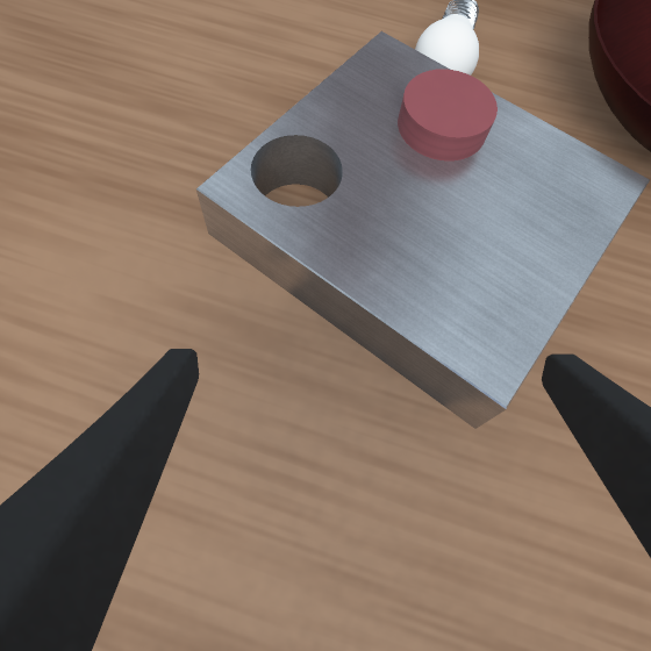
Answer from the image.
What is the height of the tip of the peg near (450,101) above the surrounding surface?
~1.2cm
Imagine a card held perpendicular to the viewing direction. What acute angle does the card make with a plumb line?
~66°
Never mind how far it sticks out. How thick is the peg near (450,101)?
~3.6cm
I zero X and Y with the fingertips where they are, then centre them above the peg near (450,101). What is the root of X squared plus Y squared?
~12.4cm
